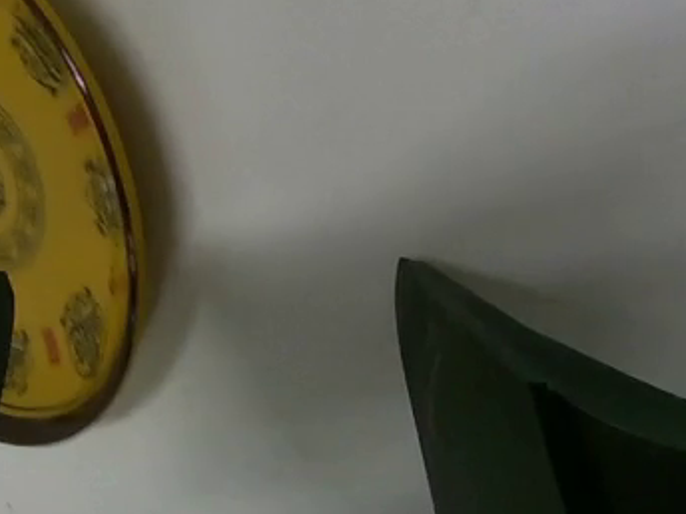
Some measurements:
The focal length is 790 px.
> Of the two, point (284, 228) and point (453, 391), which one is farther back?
Point (284, 228).
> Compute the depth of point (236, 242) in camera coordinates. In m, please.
Roughly 0.174m.
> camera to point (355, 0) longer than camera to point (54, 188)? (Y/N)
N.
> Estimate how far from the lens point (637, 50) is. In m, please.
Roughly 0.123m.
